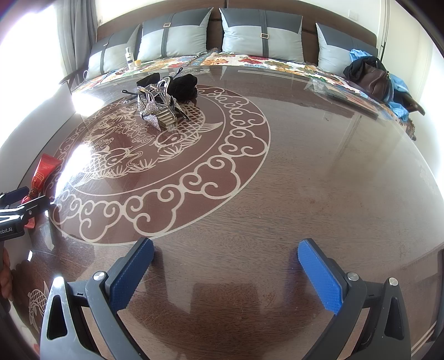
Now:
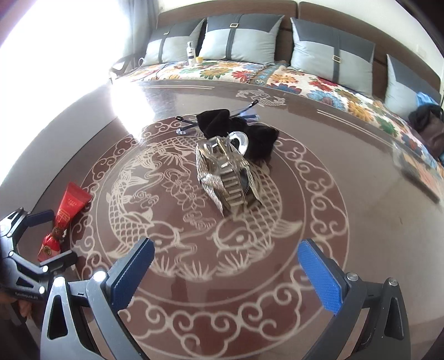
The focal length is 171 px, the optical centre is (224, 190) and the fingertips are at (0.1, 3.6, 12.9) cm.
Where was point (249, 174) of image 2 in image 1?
[175, 101]
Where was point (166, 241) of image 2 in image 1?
[120, 157]
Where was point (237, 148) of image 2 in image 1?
[164, 86]
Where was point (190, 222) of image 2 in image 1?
[137, 141]
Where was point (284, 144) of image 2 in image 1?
[206, 90]
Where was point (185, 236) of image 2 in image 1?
[134, 149]
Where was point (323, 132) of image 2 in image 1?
[241, 80]
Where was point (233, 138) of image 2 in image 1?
[161, 81]
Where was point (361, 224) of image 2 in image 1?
[279, 118]
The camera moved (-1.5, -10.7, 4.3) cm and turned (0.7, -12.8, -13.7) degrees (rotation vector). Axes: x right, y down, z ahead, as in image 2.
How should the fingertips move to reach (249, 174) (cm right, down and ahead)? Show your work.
In image 1: (175, 101)
Lens distortion: too large to triangulate
Estimated depth ≈ 16.3 cm
Right of the camera = (x − centre x) × depth / focal length = (249 − 224) × 16.3 / 171 = 2.4 cm
Down from the camera = (y − centre y) × depth / focal length = (174 − 190) × 16.3 / 171 = -1.5 cm
Offset = (right, down, depth) − fingertips = (2.4, -1.5, 16.3) − (0.1, 3.6, 12.9) = (2.3, -5.1, 3.4) cm
Between the fingers? no
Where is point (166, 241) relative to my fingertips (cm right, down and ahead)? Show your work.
In image 1: (120, 157)
Lens distortion: too large to triangulate
Estimated depth ≈ 14.8 cm
Right of the camera ≈ -5.4 cm
Down from the camera ≈ 4.8 cm
Offset = (right, down, depth) − fingertips = (-5.4, 4.8, 14.8) − (0.1, 3.6, 12.9) = (-5.5, 1.2, 1.9) cm
Between the fingers? no
